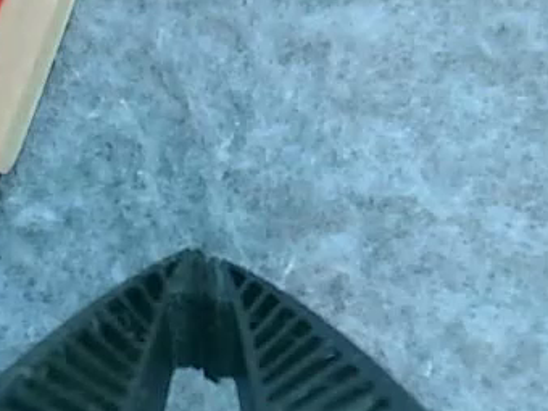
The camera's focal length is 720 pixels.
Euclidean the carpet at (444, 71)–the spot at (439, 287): 4.1 centimetres
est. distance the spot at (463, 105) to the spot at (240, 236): 4.9 centimetres
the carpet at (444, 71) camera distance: 14.0 centimetres
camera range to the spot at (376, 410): 9.3 centimetres
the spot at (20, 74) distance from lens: 13.1 centimetres
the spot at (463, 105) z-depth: 14.0 centimetres
